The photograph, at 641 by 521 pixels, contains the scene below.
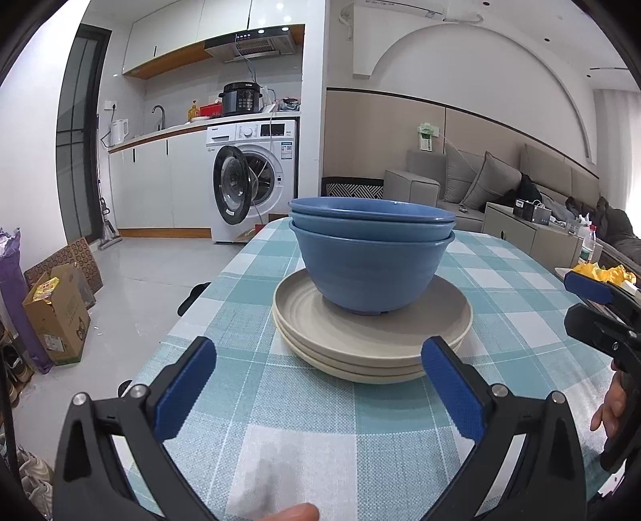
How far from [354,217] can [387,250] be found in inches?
1.37

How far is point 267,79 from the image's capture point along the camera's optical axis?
1.670m

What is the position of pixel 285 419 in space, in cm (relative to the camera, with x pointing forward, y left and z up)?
(15.2, 2.5, -11.1)

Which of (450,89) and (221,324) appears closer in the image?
(221,324)

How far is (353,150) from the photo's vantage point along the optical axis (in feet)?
6.163

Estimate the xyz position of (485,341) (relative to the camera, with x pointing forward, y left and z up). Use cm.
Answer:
(22.3, -18.9, -8.5)

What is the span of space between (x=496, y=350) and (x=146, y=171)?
2285 millimetres

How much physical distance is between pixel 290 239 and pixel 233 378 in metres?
0.350

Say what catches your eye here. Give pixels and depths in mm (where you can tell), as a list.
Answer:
- table (281, 441): 135 mm
- sofa (501, 180): 1306 mm
- washing machine (252, 180)

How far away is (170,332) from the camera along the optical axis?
223 mm

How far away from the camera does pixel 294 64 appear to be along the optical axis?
5.244 feet

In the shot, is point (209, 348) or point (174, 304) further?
point (174, 304)

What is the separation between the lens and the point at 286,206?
1.546 m

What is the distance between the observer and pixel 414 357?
0.489 feet

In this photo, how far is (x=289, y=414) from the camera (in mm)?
157

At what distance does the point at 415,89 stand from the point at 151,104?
2600 mm

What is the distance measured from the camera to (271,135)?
1.343m

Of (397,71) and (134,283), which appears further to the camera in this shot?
(397,71)
